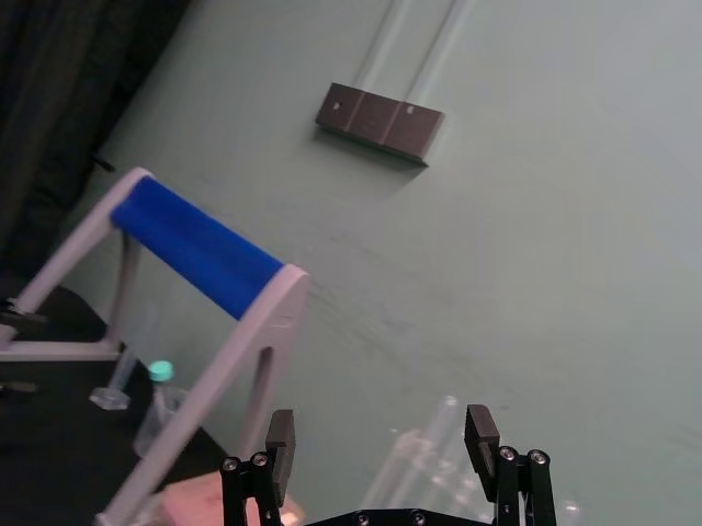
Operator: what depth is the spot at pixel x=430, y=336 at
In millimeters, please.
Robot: 718 millimeters
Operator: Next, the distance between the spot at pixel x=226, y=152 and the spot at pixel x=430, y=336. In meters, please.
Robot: 0.653 meters
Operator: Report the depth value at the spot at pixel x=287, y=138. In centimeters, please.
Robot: 93.6 centimeters
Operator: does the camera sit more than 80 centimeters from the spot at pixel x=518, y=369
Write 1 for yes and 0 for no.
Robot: 0
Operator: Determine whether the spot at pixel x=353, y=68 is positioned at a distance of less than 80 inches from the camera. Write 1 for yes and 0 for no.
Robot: 1
